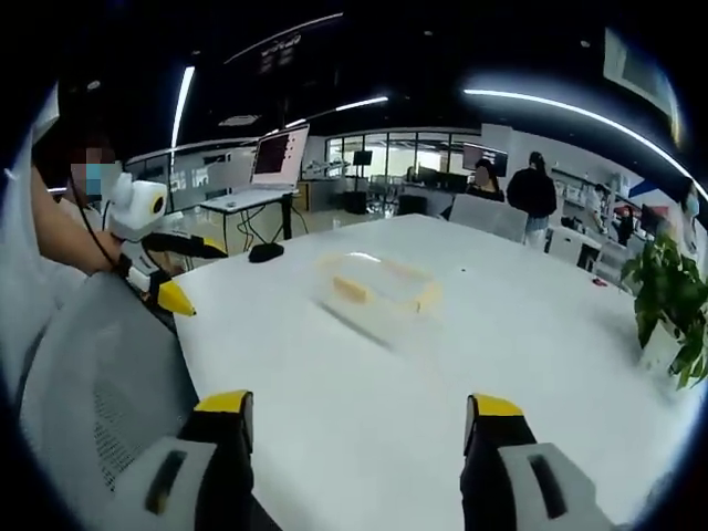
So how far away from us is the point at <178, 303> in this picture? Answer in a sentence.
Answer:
The camera is separated from the point at <178, 303> by 0.197 m.
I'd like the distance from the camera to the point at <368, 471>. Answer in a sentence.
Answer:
From the viewpoint of this photo, the point at <368, 471> is 0.154 m away.
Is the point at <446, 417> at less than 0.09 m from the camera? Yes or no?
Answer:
No.
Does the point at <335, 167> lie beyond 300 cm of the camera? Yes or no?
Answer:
Yes.
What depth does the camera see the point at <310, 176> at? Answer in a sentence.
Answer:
The point at <310, 176> has a depth from the camera of 5.317 m.
